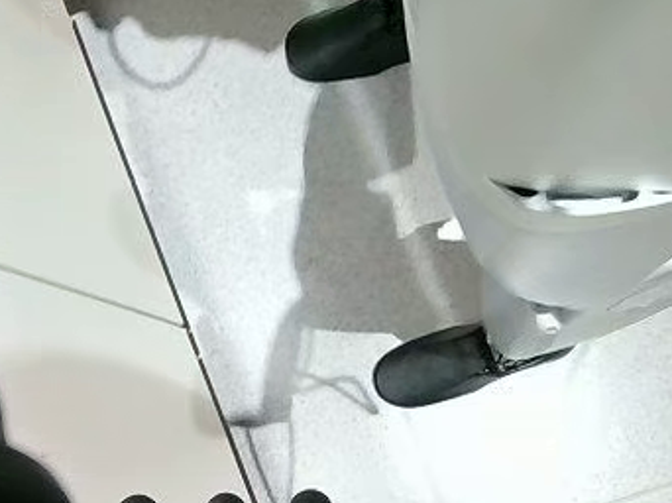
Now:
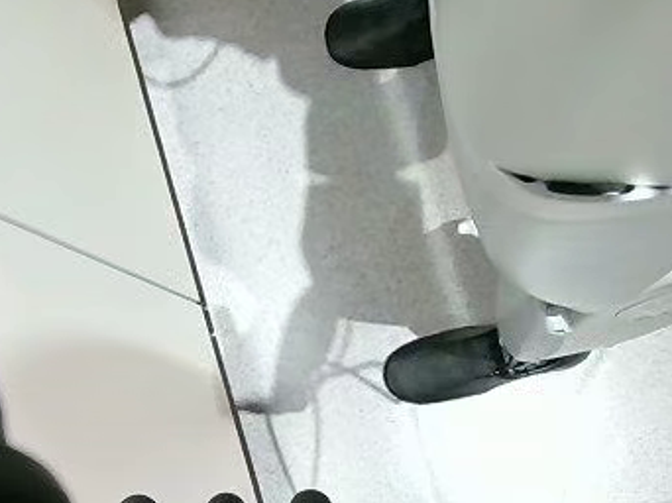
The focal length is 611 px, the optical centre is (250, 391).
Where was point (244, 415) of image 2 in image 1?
[235, 430]
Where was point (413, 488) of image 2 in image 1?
[411, 488]
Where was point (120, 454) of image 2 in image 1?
[119, 492]
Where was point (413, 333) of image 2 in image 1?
[399, 338]
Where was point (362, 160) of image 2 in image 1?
[333, 170]
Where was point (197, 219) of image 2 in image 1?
[172, 240]
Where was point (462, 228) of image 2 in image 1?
[443, 233]
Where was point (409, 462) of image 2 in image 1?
[408, 467]
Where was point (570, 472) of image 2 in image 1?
[569, 463]
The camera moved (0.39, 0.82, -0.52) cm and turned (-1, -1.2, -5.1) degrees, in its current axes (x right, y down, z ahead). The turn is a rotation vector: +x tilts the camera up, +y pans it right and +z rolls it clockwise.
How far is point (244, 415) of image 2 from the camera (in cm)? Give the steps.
Match in image 1: (235, 430)
Lens distortion: small
Without the rotation = (235, 430) rotated by (1, 1.2, 5.1) degrees = (245, 418)
Disparity in y = 418 - 415 = 3 px, too small to triangulate
Estimated depth ≈ 62.5 cm
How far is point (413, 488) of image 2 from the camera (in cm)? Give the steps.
Match in image 1: (411, 488)
Lens distortion: small
Without the rotation = (411, 488) rotated by (1, 1.2, 5.1) degrees = (415, 492)
Disparity in y = 492 - 488 = 4 px, too small to triangulate
Estimated depth ≈ 59.6 cm
